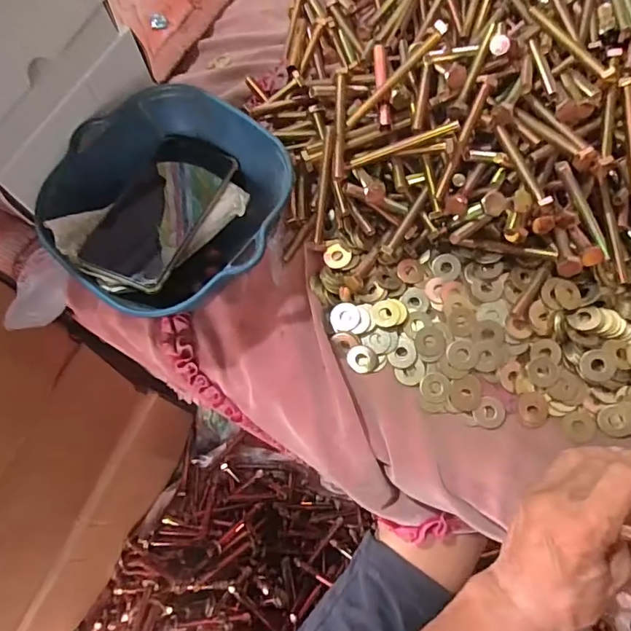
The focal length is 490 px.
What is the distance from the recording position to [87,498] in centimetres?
63.4

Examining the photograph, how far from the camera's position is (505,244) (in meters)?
0.407

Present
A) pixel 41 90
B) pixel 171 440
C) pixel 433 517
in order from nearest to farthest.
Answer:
1. pixel 41 90
2. pixel 433 517
3. pixel 171 440

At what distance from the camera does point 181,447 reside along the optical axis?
0.820 m

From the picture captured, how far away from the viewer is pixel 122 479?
70.2cm

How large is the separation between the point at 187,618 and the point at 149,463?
0.725 feet

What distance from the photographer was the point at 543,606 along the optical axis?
0.316 m

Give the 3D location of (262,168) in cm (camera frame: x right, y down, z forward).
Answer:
(-4.7, -13.2, 43.8)

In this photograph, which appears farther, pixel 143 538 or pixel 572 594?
pixel 143 538

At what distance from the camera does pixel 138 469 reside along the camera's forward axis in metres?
0.733

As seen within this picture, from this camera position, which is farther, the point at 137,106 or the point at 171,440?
the point at 171,440

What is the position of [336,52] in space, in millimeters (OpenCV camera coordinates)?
(23, -283, 525)

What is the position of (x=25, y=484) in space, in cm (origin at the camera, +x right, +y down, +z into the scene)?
(-29.8, 17.4, 50.2)

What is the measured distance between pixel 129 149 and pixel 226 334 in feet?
0.630

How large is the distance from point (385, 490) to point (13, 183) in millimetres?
389

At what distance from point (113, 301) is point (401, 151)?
0.262 metres

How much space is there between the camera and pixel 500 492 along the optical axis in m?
0.379

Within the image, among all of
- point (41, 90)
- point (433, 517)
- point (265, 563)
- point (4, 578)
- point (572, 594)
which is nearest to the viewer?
point (572, 594)

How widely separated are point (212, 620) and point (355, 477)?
1.226ft

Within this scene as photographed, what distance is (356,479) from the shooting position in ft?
1.300

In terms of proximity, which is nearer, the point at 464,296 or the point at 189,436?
the point at 464,296

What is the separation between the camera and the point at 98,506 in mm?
664

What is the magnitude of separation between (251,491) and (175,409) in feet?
0.588
